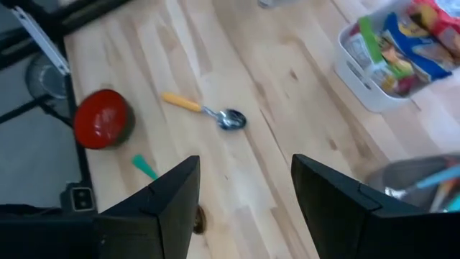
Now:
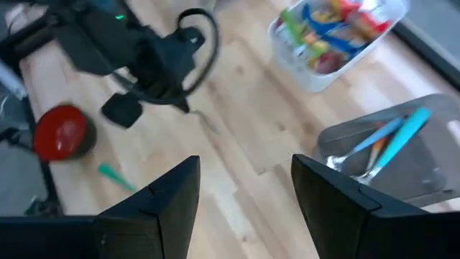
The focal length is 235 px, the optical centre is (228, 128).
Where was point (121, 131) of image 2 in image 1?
[159, 121]
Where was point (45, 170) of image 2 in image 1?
[81, 153]
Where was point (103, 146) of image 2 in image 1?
[139, 135]
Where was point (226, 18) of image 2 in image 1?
[284, 16]
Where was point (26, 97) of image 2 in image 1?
[69, 74]
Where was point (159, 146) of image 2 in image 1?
[197, 145]
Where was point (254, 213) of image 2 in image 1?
[290, 234]
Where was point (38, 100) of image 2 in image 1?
[79, 78]
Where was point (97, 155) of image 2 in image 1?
[132, 144]
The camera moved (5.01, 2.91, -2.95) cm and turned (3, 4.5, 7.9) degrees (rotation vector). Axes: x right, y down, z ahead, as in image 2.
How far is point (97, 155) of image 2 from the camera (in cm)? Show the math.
Match in image 1: (132, 144)
Lens distortion: small
Corrected for the turn = (132, 144) rotated by (-3, -4.5, -7.9) degrees = (113, 172)
Shift in y = 172 - 155 = 17 px
Pixels from centre = 172 - 128 = 44 px
Depth = (focal length * move down - pixels from centre * move ahead) / shift = (235 * 2.91 - 44 * (-2.95)) / 17 = (683.85 - (-129.8)) / 17 = 813.65 / 17 = 47.9 cm
